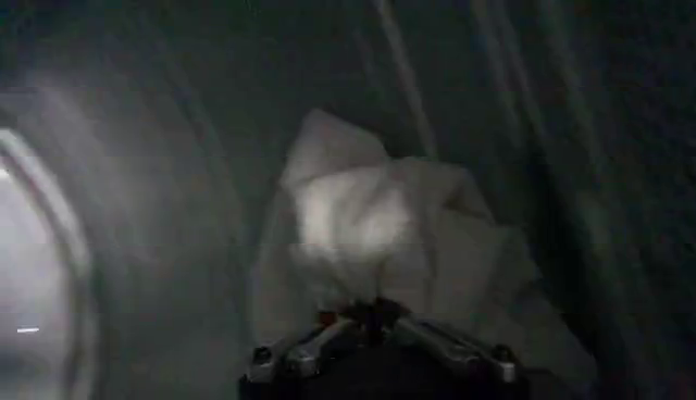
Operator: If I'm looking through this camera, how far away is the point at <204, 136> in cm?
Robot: about 23.3 centimetres
